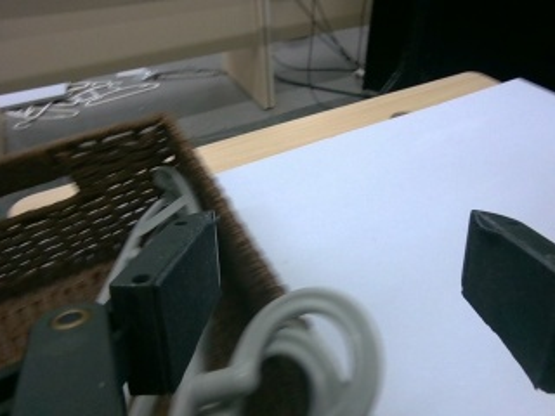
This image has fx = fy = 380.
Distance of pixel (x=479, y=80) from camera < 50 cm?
No.

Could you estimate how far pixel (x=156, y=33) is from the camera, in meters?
Approx. 1.477 m.

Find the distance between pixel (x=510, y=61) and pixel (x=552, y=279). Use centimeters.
Approx. 131.4 cm.

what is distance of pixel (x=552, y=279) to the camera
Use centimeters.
Approx. 6.6 cm.

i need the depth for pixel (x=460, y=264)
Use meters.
Approx. 0.344 m.

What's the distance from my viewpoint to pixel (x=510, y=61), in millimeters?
Approx. 1095 mm.

